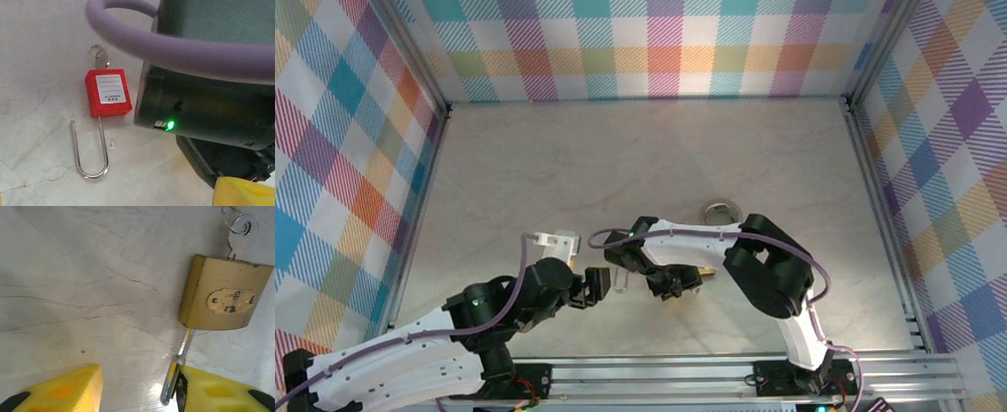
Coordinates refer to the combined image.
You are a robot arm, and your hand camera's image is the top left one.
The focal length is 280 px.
Operator: Looking at this photo, what's the depth of the red padlock at pixel <107, 94>?
Robot: About 27.6 centimeters
Operator: Fingertips to the key at pixel <98, 53>, what's the distance?
Robot: About 23.5 centimeters
